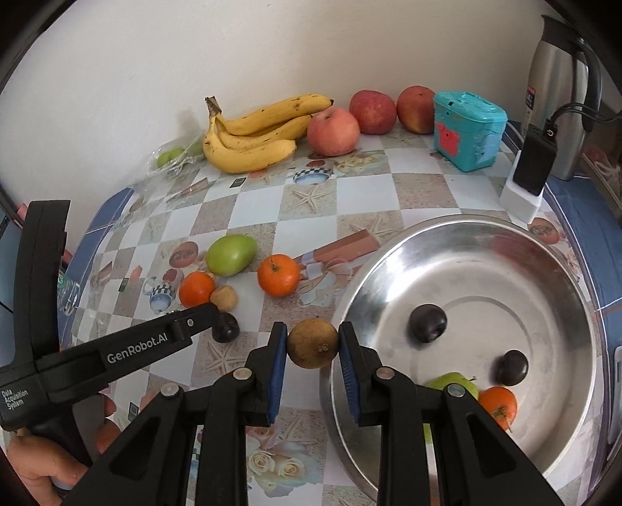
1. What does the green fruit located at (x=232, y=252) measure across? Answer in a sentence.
To fit around the green fruit located at (x=232, y=252), the fingers should spread 0.053 m.
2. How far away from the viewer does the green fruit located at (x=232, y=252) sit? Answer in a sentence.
The estimated depth of the green fruit located at (x=232, y=252) from the camera is 0.217 m.
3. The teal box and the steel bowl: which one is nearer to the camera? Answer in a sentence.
Of the teal box and the steel bowl, nearest the camera position is the steel bowl.
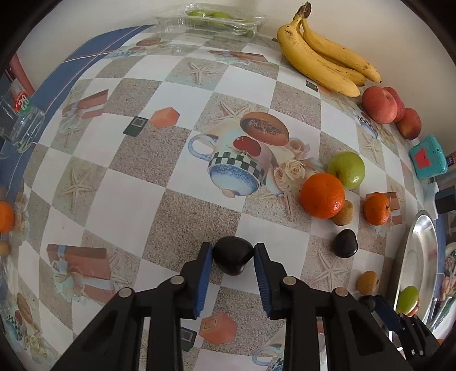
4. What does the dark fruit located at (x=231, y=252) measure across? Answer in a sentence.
To fit around the dark fruit located at (x=231, y=252), the fingers should spread 0.025 m.
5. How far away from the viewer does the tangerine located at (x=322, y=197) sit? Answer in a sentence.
The estimated depth of the tangerine located at (x=322, y=197) from the camera is 0.126 m.
